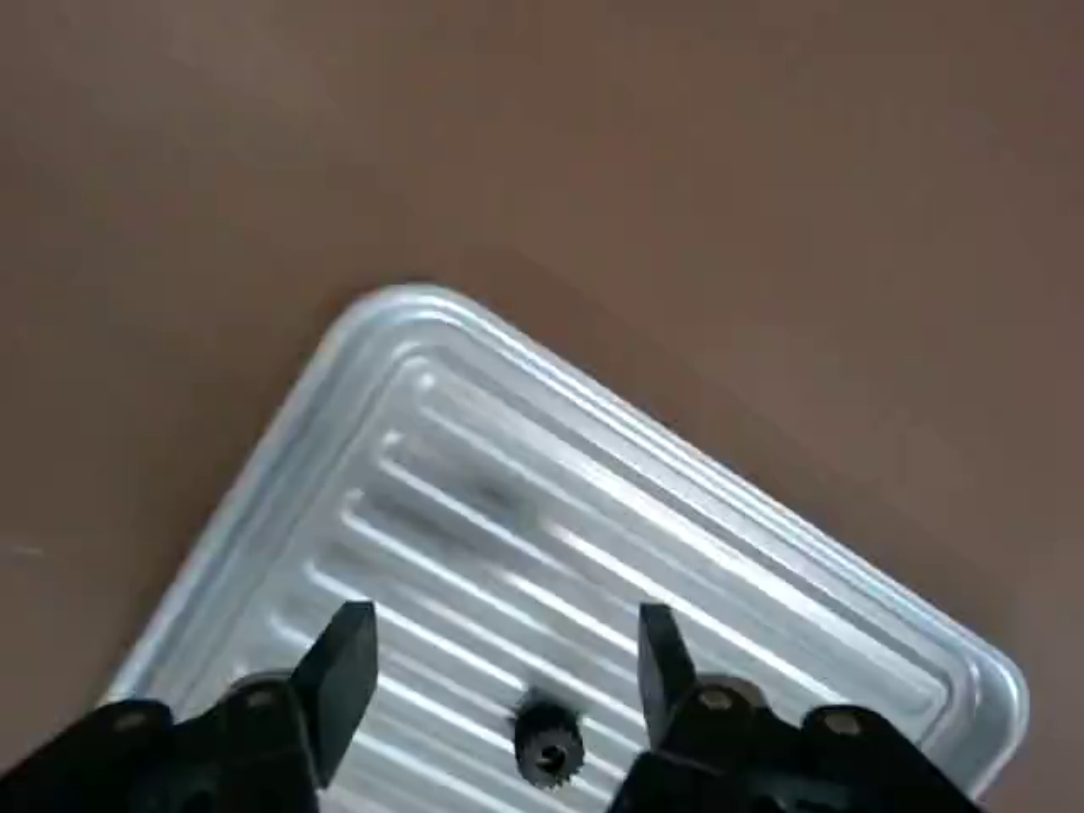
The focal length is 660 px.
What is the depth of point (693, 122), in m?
0.191
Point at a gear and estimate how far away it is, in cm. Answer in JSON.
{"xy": [547, 741], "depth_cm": 20.0}
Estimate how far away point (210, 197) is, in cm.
18.2
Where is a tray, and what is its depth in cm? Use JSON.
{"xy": [446, 475], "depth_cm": 19.6}
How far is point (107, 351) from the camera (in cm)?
18.7
